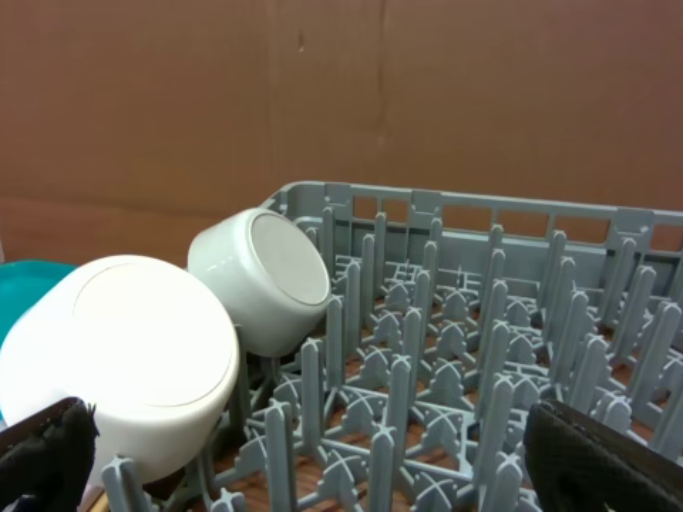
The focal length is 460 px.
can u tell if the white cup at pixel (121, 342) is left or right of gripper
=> left
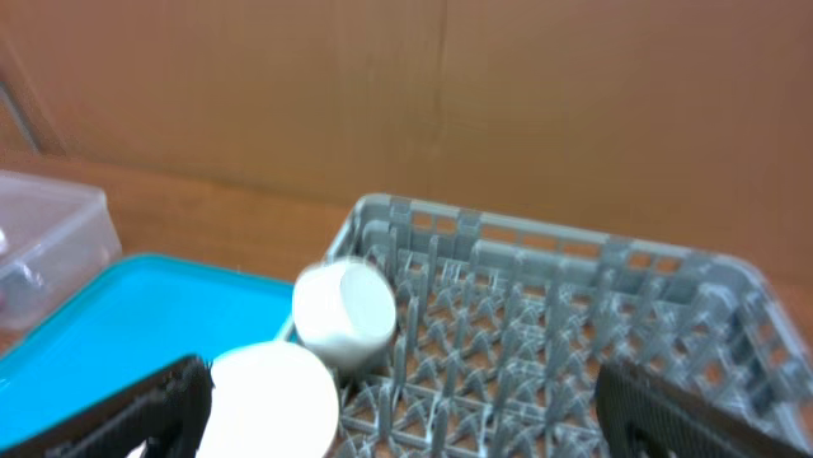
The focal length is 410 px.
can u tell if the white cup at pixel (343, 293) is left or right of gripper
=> left
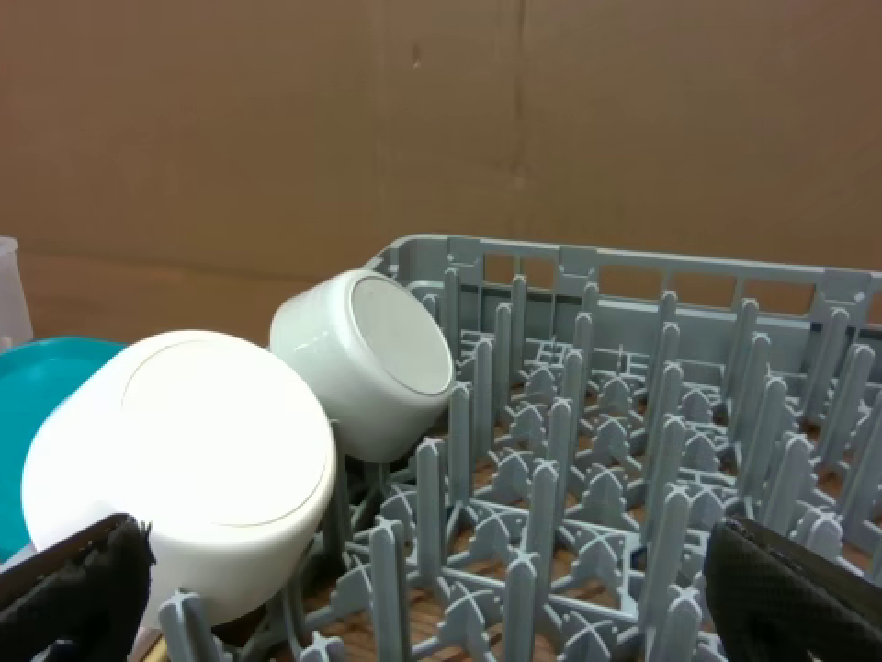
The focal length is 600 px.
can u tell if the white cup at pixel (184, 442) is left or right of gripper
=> left
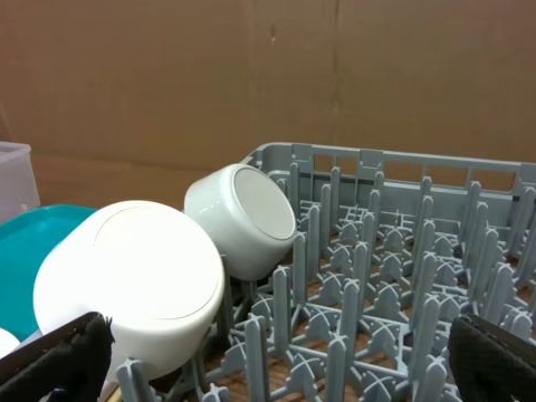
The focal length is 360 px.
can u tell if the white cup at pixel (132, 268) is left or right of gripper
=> left
